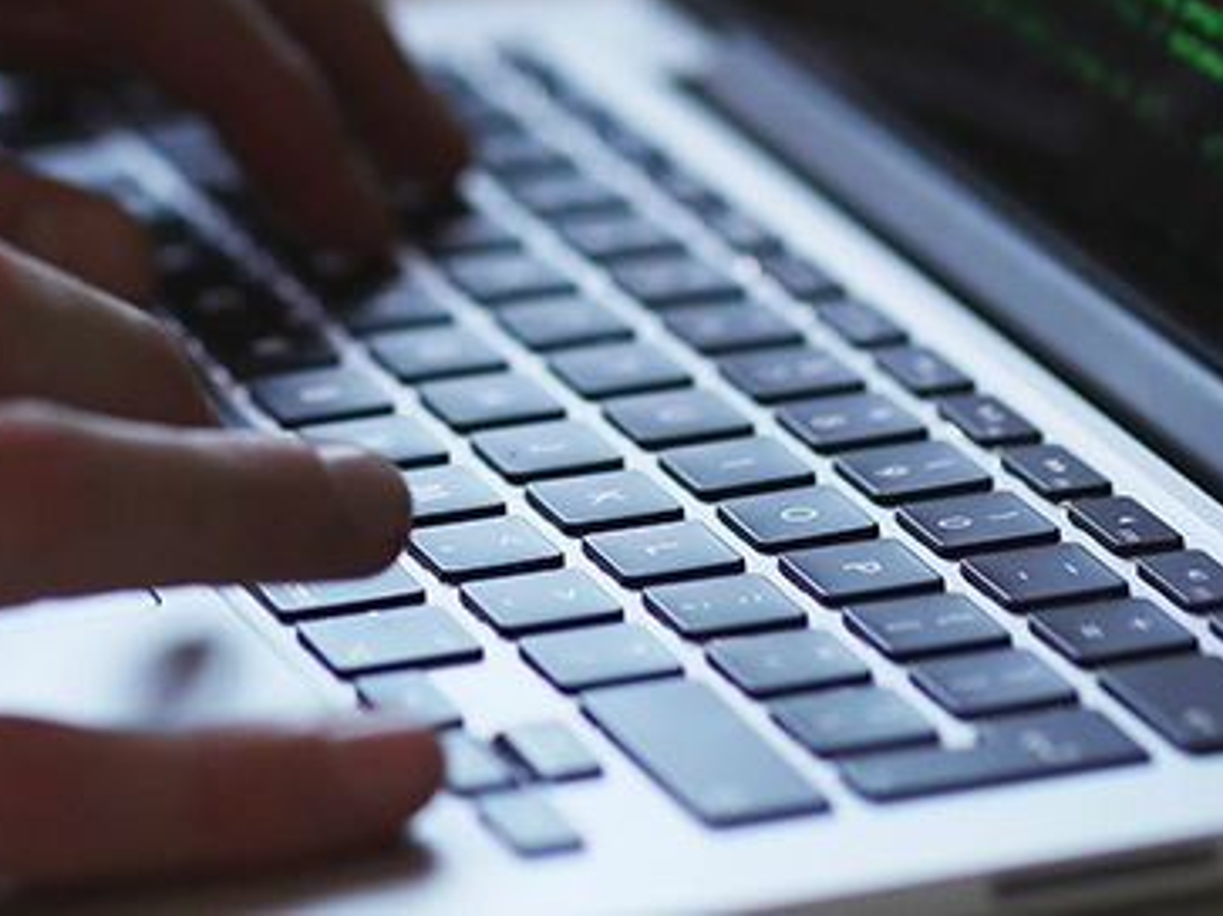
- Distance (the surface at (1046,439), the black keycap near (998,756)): 8 centimetres.
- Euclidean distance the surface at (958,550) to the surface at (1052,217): 8 centimetres.
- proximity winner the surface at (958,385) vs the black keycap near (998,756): The black keycap near (998,756).
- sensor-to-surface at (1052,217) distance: 55 centimetres.
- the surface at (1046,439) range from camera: 51 centimetres.
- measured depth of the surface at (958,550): 48 centimetres.
